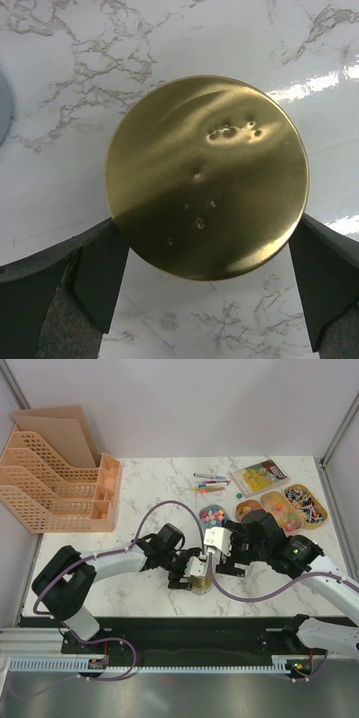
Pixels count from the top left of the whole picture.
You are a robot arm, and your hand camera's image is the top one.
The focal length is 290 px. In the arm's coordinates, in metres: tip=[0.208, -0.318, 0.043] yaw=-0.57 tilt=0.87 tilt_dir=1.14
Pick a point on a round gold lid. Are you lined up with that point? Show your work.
Round gold lid: at (207, 180)
Going straight down, the gripper lands at: (208, 217)
Offset right in the image ≈ 0.006 m
Offset up in the image ≈ 0.020 m
Image right, in the arm's axes = (cos(yaw), sin(yaw)) = (cos(-0.57), sin(-0.57)) = (0.842, -0.540)
Image up, in the arm's axes = (-sin(yaw), cos(yaw)) = (0.540, 0.842)
Move = offset right · image right + offset up · image up = 0.006 · (0.842, -0.540) + 0.020 · (0.540, 0.842) = (0.016, 0.014) m
Goal = tip + move = (0.208, -0.318) + (0.016, 0.014) = (0.224, -0.304) m
Length of the move = √(0.016² + 0.014²) = 0.021 m
Lined up (within 0.02 m)? 0.021 ≥ 0.02, so no
